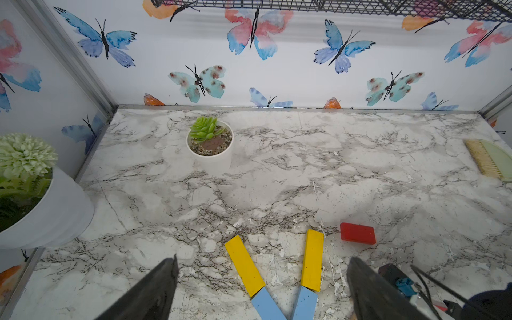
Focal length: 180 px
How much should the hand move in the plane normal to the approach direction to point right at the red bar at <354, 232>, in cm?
Shift 18.7 centimeters right and 18.2 centimeters down.

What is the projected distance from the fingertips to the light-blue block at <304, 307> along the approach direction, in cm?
9.4 centimeters forward.

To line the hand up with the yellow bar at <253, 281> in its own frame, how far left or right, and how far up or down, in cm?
Move 0.8 centimeters left and 21.2 centimeters down.

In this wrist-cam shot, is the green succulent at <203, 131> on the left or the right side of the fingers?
Pretty sure it's left.

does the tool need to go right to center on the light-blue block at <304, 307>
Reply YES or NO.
YES.

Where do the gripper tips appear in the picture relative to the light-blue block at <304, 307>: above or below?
The gripper tips appear above the light-blue block at <304, 307> in the picture.

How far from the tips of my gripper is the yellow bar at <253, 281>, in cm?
Close to 24.4 centimeters.

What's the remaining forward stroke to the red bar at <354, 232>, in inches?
Still 7.5 inches.

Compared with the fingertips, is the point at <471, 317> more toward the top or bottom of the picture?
The point at <471, 317> is nearer the bottom of the picture than the fingertips.

